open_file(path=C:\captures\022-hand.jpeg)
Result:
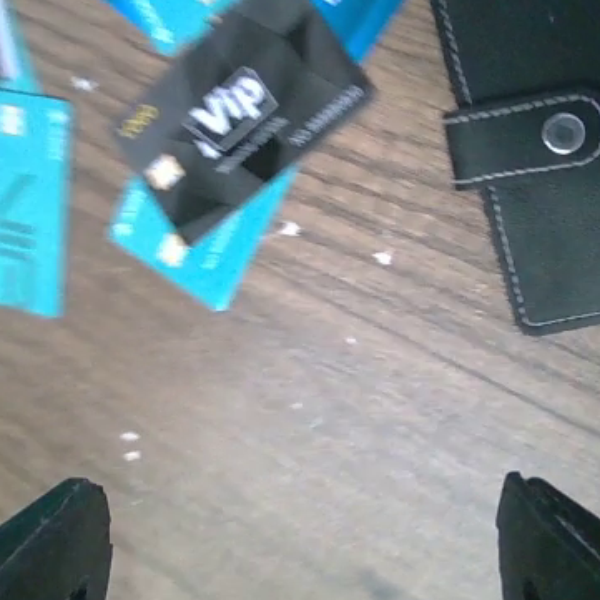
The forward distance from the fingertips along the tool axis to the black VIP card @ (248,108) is 15 cm.
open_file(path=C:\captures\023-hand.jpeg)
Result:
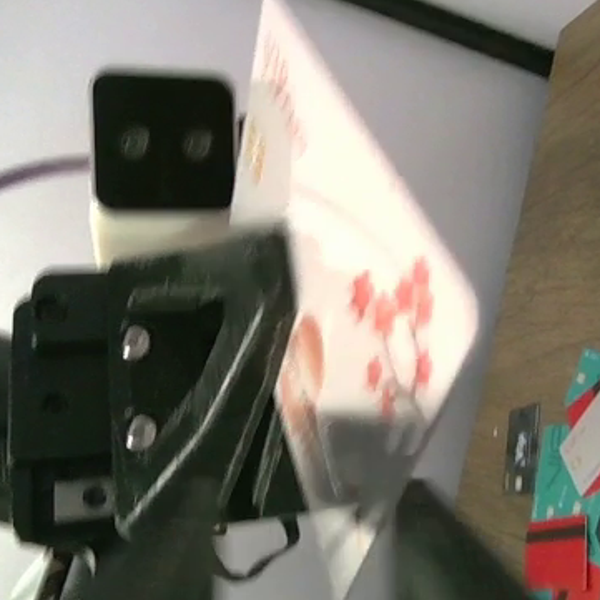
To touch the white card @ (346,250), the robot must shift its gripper 1 cm to the right, 4 cm up and 1 cm forward.
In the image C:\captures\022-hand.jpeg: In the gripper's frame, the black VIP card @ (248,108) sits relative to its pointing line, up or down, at 3 cm up.
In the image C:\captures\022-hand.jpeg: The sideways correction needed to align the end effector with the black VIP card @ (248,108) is 2 cm to the left.
